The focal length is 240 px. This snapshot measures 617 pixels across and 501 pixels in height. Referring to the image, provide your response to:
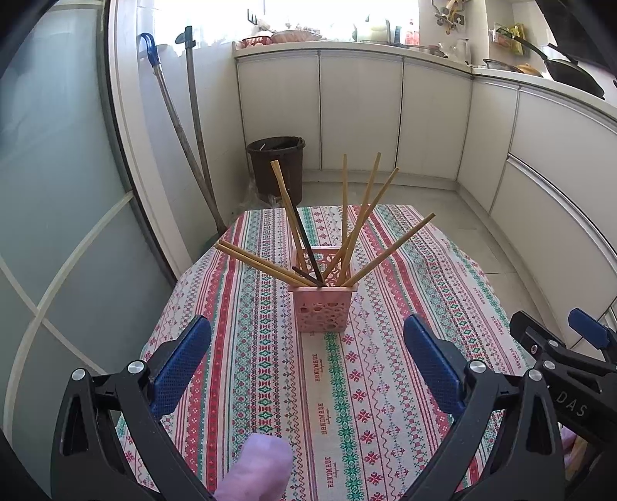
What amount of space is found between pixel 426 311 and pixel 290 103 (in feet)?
3.54

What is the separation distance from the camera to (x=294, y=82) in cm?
92.0

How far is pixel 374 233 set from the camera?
49.1 cm

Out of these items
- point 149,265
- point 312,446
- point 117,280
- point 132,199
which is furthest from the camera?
point 149,265

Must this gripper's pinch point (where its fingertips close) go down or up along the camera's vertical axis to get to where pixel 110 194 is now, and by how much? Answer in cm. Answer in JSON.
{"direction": "up", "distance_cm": 12.5}

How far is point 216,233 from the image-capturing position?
0.84 meters

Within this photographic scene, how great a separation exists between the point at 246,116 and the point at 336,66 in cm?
51.1

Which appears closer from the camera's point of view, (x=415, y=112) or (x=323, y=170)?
(x=415, y=112)

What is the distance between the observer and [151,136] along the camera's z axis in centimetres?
43.7

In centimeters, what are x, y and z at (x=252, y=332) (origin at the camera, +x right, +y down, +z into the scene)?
(-8.3, 11.9, 33.0)

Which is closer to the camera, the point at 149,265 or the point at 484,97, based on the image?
the point at 149,265

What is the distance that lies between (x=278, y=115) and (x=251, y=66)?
0.30m

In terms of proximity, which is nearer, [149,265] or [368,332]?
[368,332]

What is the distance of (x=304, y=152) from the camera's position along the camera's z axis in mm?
1163

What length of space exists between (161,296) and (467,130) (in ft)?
4.88

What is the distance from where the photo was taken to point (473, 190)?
1.01 m

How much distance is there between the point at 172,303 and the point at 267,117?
102.0 centimetres

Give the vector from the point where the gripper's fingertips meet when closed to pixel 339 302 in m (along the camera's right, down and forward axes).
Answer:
(0.037, 0.027, 0.151)

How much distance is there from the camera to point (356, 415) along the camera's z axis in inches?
9.13

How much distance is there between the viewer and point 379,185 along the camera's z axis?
1.25 meters

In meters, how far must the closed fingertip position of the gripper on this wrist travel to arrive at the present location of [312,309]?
0.17

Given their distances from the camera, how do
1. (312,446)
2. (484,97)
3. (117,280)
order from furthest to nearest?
(484,97), (117,280), (312,446)

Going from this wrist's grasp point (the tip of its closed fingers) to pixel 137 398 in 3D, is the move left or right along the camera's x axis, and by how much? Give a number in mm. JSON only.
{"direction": "left", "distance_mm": 53}

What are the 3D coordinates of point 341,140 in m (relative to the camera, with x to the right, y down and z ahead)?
(0.169, -0.563, 1.108)

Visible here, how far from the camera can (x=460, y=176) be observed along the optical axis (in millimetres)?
1119

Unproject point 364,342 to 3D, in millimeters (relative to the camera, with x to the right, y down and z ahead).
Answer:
(79, 128, 312)

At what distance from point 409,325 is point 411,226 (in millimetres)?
469
